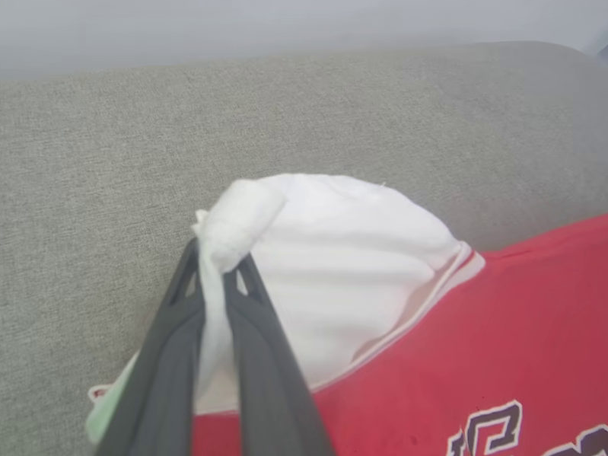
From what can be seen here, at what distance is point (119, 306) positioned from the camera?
185 millimetres

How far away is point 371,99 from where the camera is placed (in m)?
0.36

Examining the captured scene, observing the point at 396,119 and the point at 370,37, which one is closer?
the point at 396,119

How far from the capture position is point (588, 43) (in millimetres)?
792

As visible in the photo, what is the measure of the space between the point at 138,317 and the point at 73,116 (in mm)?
156

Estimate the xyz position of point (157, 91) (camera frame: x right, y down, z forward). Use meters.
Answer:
(-0.116, -0.109, 0.279)

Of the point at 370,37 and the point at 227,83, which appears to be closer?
the point at 227,83

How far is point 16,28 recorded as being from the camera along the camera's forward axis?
1.060 feet

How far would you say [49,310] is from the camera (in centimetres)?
17.1

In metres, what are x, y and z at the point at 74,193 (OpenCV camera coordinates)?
(-0.140, -0.021, 0.207)

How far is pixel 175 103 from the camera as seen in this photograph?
10.88 inches

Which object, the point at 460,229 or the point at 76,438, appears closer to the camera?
the point at 76,438

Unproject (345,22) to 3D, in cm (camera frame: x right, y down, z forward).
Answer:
(5.4, -27.2, 50.4)

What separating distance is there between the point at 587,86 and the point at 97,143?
605mm

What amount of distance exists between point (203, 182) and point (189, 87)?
103mm

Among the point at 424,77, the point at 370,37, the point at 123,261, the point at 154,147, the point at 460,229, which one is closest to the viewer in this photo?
the point at 123,261

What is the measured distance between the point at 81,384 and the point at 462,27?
682 millimetres

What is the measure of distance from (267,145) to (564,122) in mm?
357

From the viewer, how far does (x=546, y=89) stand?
1.610 feet

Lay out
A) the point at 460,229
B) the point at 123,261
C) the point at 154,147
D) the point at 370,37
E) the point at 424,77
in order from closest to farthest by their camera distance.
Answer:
the point at 123,261, the point at 154,147, the point at 460,229, the point at 424,77, the point at 370,37

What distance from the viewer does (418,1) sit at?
0.53 meters

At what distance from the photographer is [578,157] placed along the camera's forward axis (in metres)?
0.42

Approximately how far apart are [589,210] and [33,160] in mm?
455
